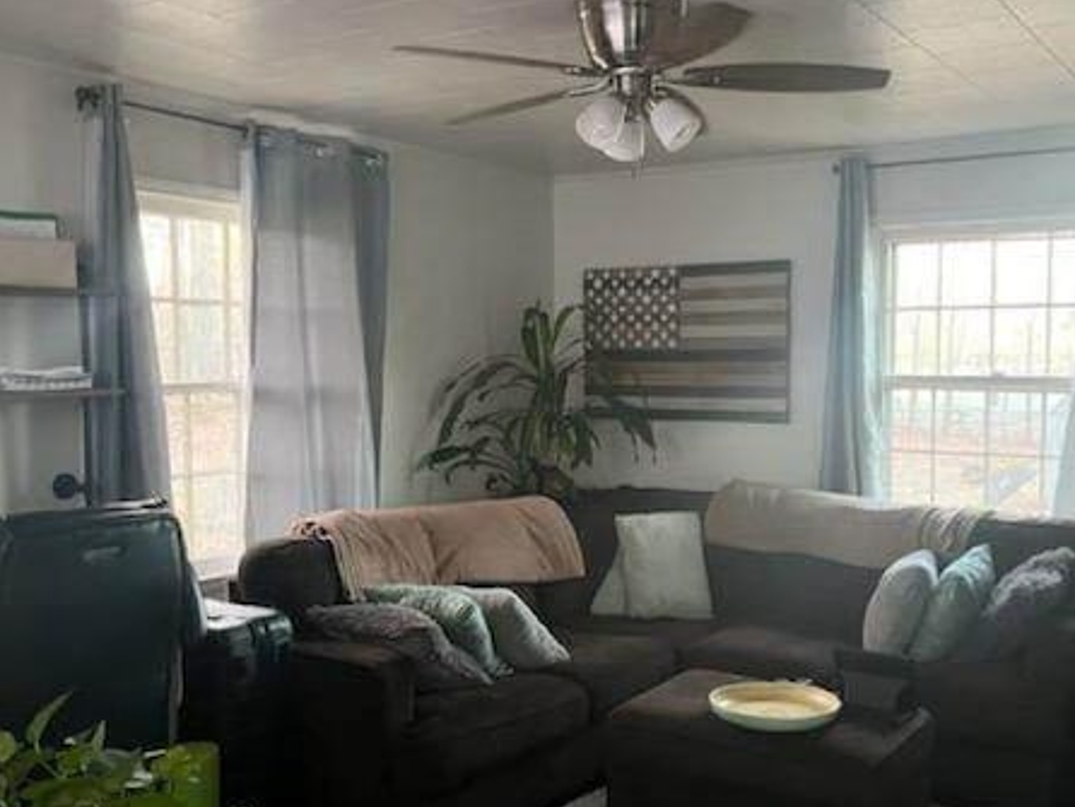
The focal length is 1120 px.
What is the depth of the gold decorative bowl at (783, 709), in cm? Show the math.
Edge pixels: (709, 706), (841, 706)
True size ≈ 38.3 cm
Size in pixels = 841 − 709 = 132 px
Depth = focal length × true size ÷ size in pixels = 1120 × 38.3 ÷ 132 = 325.0 cm
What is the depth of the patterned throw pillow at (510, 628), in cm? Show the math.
Edge pixels: (473, 587), (546, 668)
True size ≈ 36.8 cm
Size in pixels = √((546 − 473)² + (668 − 587)²) = 109 px
Depth = focal length × true size ÷ size in pixels = 1120 × 36.8 ÷ 109 = 378.1 cm
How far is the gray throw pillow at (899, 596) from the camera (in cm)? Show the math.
Edge pixels: (922, 549), (878, 654)
True size ≈ 38.9 cm
Size in pixels = √((922 − 878)² + (654 − 549)²) = 114 px
Depth = focal length × true size ÷ size in pixels = 1120 × 38.9 ÷ 114 = 382.2 cm
